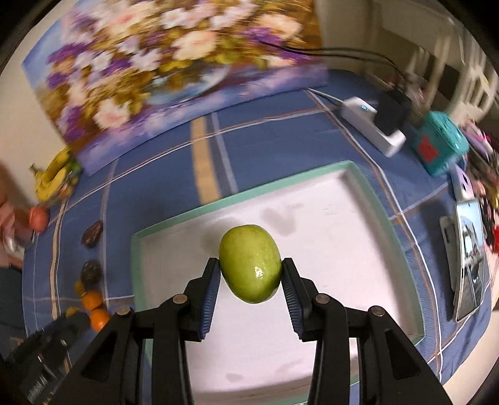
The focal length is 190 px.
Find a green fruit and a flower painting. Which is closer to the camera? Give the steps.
Green fruit: pixel (250, 258), depth: about 10.2 cm
Flower painting: pixel (120, 78), depth: about 22.0 cm
Comparison: 10.2 < 22.0
Answer: green fruit
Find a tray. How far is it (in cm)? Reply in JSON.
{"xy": [324, 217], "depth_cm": 21.1}
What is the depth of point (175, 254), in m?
0.22
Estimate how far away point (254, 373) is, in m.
0.15
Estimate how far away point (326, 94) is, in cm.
29.8
